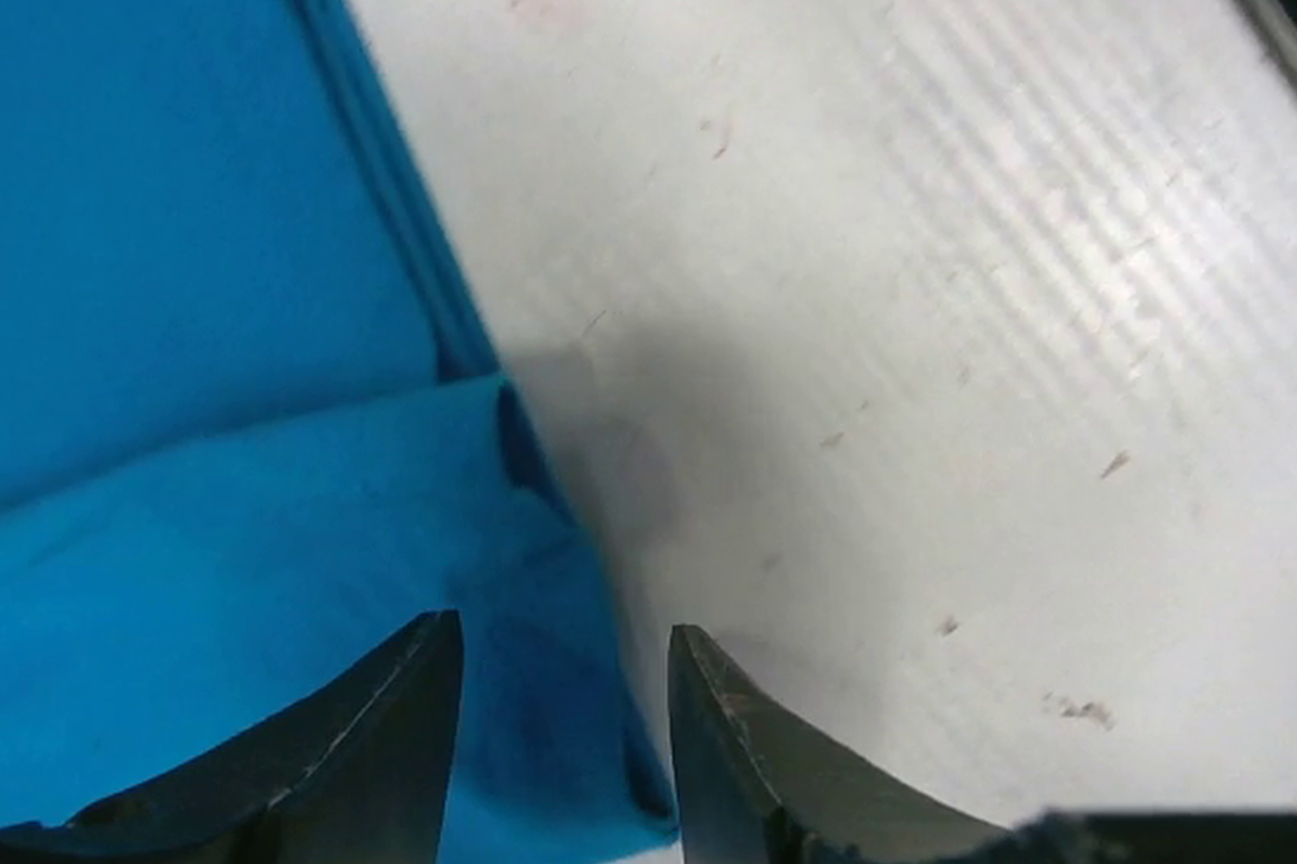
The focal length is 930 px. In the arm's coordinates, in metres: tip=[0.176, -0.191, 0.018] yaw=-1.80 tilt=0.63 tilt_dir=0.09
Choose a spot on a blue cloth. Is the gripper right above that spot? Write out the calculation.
Blue cloth: pixel (183, 427)
Where the gripper would land: (571, 628)
Gap right in the picture ~ -0.072 m
Gap up in the picture ~ 0.030 m
Picture right, in the arm's axes = (cos(yaw), sin(yaw)) = (cos(-1.80), sin(-1.80)) = (-0.227, -0.974)
Picture up, in the arm's axes = (-sin(yaw), cos(yaw)) = (0.974, -0.227)
Move = gap right * picture right + gap up * picture up = -0.072 * (-0.227, -0.974) + 0.030 * (0.974, -0.227) = (0.046, 0.063) m
Target = tip + move = (0.176, -0.191) + (0.046, 0.063) = (0.222, -0.128) m
Distance to move = sqrt(0.046**2 + 0.063**2) = 0.078 m
Lined up (within 0.02 m)? 0.078 >= 0.02, so no
